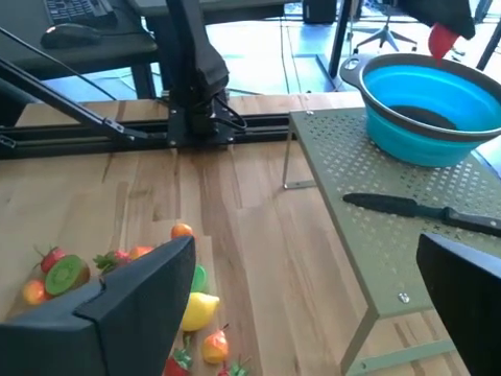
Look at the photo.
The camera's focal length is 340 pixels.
(1) Measure the gap from the fingertips to the kiwi at <69, 275>.
Solution: Approximately 42.0 centimeters.
(2) What distance is the lemon at <204, 303> from the robot's fingertips?
Solution: The lemon at <204, 303> is 33.5 centimeters away.
